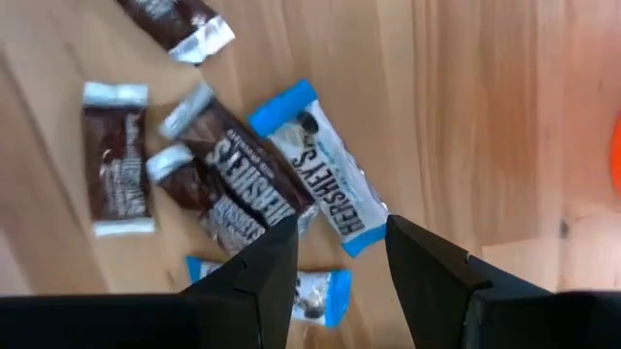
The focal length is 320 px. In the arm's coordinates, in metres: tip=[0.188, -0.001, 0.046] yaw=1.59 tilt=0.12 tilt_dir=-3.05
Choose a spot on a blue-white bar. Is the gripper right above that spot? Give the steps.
Blue-white bar: at (326, 183)
Going straight down, the gripper lands at: (337, 183)
Offset right in the picture ≈ -0.006 m
Offset up in the picture ≈ 0.000 m
Picture right, in the arm's axes = (cos(yaw), sin(yaw)) = (cos(1.59), sin(1.59)) = (-0.019, 1.000)
Picture up, in the arm's axes = (-sin(yaw), cos(yaw)) = (-1.000, -0.019)
Move = offset right × picture right + offset up × picture up = -0.006 × (-0.019, 1.000) + 0.000 × (-1.000, -0.019) = (0.000, -0.006) m
New position = tip + move = (0.188, -0.001) + (0.000, -0.006) = (0.188, -0.007) m
Length of the move = √(0.000² + (-0.006)²) = 0.006 m
Lined up (within 0.02 m)? 0.006 < 0.02, so yes
